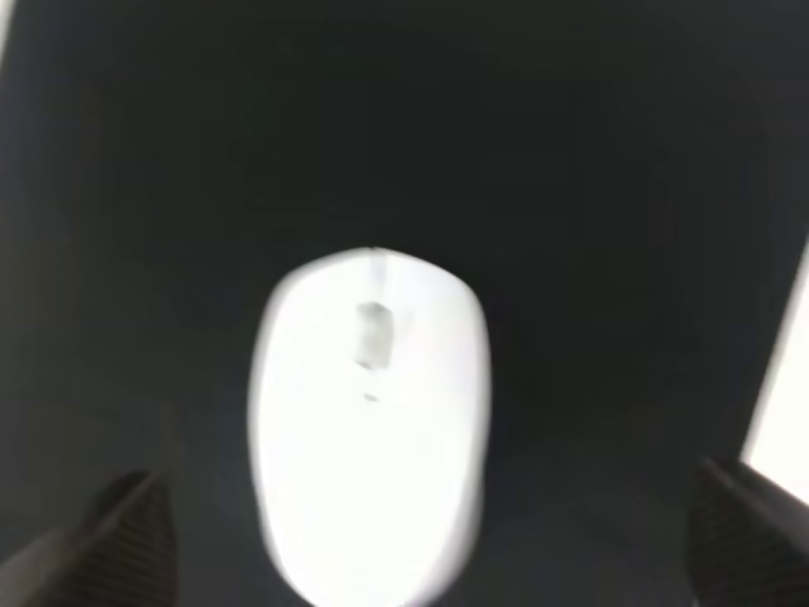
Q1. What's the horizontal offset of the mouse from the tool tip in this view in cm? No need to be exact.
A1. 1 cm to the left

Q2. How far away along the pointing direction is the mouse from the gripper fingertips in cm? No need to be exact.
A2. 9 cm

